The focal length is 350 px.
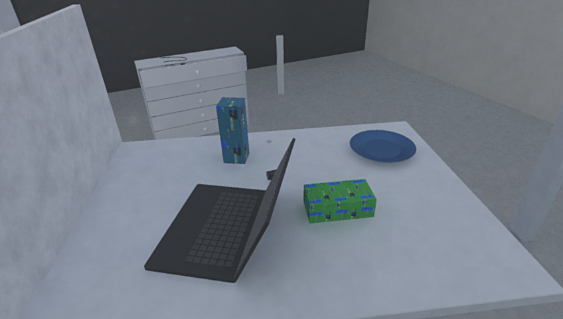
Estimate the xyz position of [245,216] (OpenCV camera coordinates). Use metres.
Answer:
(-0.097, 0.154, 0.934)

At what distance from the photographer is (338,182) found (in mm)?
971

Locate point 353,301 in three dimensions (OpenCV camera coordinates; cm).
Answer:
(15.0, 29.5, 72.4)

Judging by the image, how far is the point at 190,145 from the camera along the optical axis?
1.288 meters

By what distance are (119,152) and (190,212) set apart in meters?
0.484

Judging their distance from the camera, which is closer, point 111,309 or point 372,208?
point 111,309

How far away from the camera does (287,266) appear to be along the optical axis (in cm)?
80.6

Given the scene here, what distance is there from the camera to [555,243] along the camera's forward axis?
1983 mm

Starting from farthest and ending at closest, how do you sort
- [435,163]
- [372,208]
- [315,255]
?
[435,163], [372,208], [315,255]

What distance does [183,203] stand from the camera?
1.009 metres

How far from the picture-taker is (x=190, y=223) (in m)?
0.917

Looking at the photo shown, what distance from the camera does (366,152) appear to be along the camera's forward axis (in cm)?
121.1

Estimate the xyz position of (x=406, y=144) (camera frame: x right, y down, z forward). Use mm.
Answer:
(443, -53, 1235)

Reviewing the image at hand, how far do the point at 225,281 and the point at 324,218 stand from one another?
0.304 m

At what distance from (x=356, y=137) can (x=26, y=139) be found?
3.217ft

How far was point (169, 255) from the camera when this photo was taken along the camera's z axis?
2.710 feet

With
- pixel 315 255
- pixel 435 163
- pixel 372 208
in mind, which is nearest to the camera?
pixel 315 255

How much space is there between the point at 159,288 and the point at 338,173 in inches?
24.39

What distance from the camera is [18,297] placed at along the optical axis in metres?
0.700

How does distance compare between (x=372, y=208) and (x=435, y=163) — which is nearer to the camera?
(x=372, y=208)

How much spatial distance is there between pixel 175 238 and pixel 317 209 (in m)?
0.366

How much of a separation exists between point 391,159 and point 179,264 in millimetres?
733

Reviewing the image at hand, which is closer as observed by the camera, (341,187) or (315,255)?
(315,255)
